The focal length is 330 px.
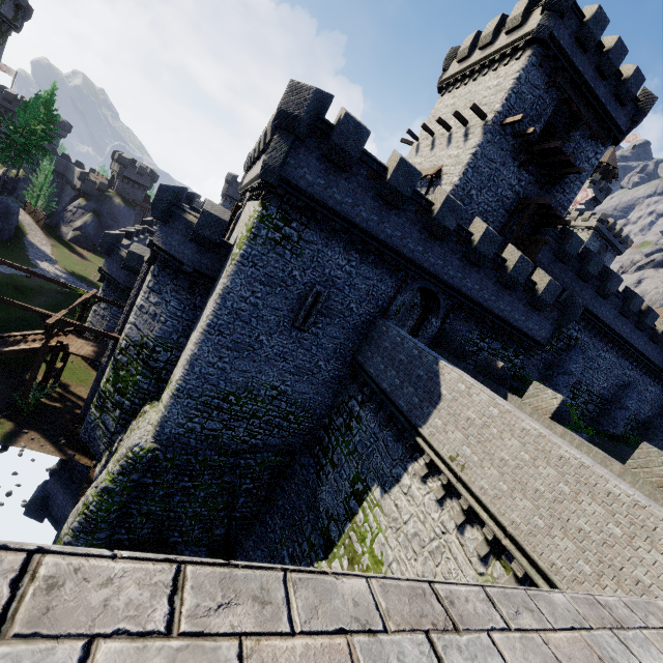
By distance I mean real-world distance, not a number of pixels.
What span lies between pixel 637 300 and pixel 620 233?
1983 inches

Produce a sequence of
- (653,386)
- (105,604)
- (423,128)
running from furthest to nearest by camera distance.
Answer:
(653,386) → (423,128) → (105,604)

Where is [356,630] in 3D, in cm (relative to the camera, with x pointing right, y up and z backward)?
(9, -102, -114)

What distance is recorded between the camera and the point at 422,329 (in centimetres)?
1994

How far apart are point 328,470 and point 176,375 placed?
9.04 meters

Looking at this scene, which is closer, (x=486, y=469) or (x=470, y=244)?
(x=486, y=469)

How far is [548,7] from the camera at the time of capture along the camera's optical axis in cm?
1950

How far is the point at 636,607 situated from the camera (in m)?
2.32

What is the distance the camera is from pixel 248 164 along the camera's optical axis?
1139 inches

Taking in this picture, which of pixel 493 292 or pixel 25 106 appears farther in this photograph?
pixel 25 106

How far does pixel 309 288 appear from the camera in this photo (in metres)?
16.3

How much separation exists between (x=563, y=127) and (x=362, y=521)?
2880 centimetres

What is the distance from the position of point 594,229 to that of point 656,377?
41.5 metres

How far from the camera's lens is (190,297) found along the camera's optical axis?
18891 millimetres

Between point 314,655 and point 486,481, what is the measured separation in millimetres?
10078

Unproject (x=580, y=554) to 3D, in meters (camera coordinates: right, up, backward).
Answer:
(5.34, -4.79, -7.11)

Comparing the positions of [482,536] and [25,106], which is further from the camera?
[25,106]

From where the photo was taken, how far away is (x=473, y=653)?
129cm

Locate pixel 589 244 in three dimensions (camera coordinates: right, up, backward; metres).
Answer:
(49.61, 16.60, -63.62)

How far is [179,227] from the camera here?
1814 cm

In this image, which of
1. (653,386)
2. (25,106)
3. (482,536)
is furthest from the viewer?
(25,106)

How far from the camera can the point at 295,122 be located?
13.1 metres

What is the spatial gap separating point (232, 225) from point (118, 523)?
58.3 ft
